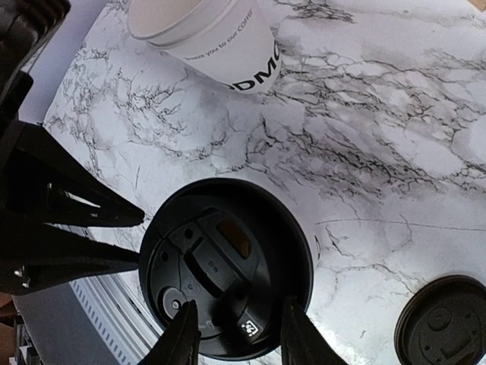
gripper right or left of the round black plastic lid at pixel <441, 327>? Left.
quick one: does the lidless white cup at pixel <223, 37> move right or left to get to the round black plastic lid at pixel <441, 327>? Right.
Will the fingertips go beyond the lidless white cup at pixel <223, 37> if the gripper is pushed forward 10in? Yes.
